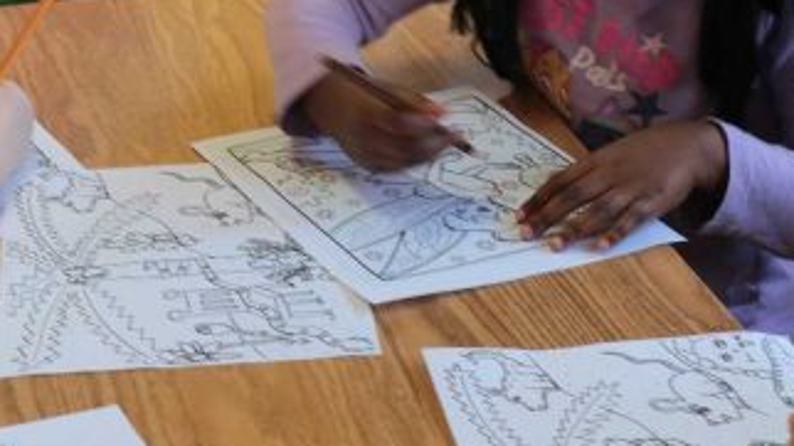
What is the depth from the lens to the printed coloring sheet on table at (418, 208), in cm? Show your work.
Opposite edges: (196, 147), (678, 239)
Physical size across the view ≈ 34.0 cm
Apparent size = √((678 − 196)² + (239 − 147)²) = 491 px
Focal length ≈ 1780 px
Depth = focal length × physical size ÷ apparent size = 1780 × 34.0 ÷ 491 = 123.3 cm
